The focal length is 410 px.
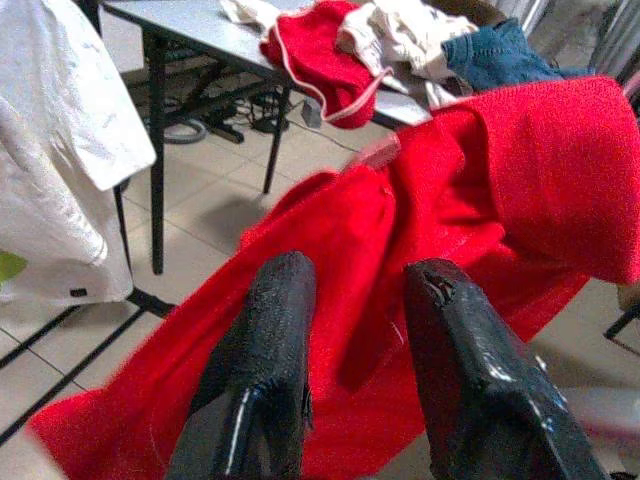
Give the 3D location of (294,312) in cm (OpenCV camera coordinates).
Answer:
(-0.5, 1.3, 7.1)

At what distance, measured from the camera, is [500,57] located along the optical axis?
623 millimetres

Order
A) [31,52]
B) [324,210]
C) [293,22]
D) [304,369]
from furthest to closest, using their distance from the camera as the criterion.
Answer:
[293,22]
[31,52]
[324,210]
[304,369]

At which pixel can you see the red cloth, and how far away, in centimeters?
(420, 201), 10.8 centimeters

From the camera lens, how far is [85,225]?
0.59 metres

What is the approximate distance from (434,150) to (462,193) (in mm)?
15

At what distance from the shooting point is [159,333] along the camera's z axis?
4.16 inches

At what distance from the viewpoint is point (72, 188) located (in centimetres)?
60.0

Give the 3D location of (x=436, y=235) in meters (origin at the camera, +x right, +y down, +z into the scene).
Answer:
(0.031, -0.001, 0.110)

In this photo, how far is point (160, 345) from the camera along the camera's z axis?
104 millimetres

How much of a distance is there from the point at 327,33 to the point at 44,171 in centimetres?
48.9

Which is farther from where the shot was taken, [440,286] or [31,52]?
[31,52]

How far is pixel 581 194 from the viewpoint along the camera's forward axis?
101 millimetres

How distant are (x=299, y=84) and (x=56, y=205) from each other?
15.07 inches

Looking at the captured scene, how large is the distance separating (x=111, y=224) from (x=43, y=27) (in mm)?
306

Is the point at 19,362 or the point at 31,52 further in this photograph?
the point at 19,362

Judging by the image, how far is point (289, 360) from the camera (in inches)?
2.40

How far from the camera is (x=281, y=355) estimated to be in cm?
6.1
